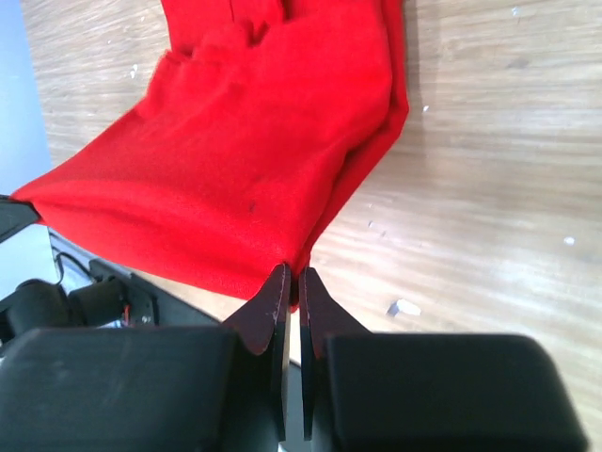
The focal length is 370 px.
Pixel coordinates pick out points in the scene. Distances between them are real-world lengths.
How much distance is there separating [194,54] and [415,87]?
0.191 m

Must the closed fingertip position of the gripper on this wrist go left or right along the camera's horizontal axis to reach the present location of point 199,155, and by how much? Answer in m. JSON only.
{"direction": "left", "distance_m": 0.061}

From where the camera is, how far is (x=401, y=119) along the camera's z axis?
214 millimetres

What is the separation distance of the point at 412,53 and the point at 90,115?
1.504 feet

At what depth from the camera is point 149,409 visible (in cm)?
3.0

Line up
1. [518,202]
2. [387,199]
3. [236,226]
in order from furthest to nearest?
[387,199] > [518,202] > [236,226]

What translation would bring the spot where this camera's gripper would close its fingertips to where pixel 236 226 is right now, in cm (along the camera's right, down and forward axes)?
(-2.8, -1.8, 2.2)

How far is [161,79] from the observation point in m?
0.317

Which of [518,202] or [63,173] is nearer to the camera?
[518,202]

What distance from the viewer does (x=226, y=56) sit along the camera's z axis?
11.13 inches

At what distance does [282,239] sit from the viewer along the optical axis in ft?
0.514

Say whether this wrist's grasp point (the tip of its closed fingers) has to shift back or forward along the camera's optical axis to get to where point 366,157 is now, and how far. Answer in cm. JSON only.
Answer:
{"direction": "forward", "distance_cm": 5.5}

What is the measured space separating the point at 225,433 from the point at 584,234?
204 millimetres

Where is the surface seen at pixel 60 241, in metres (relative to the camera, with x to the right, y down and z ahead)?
(-0.469, 0.031, 0.708)

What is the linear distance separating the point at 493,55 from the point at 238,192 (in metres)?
0.147

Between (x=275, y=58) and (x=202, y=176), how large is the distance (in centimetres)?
10.4

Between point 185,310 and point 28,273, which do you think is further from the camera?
point 28,273

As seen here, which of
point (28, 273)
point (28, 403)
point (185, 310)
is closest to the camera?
point (28, 403)

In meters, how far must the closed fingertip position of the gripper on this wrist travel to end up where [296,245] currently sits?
0.010

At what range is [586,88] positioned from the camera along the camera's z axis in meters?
0.165

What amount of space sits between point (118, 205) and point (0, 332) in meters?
0.356

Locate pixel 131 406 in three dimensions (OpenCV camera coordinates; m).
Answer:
(-0.014, 0.015, 0.030)

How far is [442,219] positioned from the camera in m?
0.221

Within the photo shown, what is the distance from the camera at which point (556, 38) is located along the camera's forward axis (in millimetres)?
167

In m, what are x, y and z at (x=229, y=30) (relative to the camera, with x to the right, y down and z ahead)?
(-0.056, -0.147, 0.277)

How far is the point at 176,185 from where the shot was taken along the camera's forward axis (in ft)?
0.665

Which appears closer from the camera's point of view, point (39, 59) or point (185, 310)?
point (185, 310)
